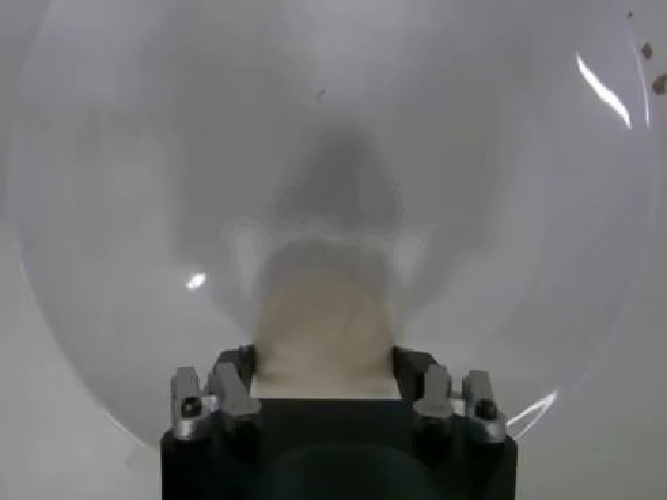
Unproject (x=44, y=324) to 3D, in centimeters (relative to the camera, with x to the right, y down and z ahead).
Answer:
(-15.5, 4.0, 22.6)

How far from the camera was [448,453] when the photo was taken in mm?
142

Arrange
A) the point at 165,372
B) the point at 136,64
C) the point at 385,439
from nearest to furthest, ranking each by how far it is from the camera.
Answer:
the point at 385,439
the point at 136,64
the point at 165,372

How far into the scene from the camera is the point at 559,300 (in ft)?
0.875

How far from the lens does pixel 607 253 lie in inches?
10.40

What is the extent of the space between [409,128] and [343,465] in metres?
0.173

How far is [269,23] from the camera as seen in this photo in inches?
8.64

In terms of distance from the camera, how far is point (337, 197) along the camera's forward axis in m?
0.239

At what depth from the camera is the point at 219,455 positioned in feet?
0.435

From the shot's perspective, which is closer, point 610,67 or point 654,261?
point 610,67

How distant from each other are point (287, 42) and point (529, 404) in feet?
0.815

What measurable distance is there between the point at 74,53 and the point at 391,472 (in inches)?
8.44

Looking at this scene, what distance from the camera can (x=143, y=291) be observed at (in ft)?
0.742

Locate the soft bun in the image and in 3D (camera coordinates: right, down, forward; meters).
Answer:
(322, 336), at (-0.006, 0.043, 0.222)

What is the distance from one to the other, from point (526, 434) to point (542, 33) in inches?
9.02

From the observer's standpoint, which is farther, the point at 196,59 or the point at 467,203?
the point at 467,203

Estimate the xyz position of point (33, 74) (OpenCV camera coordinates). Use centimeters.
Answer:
(-13.4, -7.9, 18.8)

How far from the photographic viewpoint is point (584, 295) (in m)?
0.267
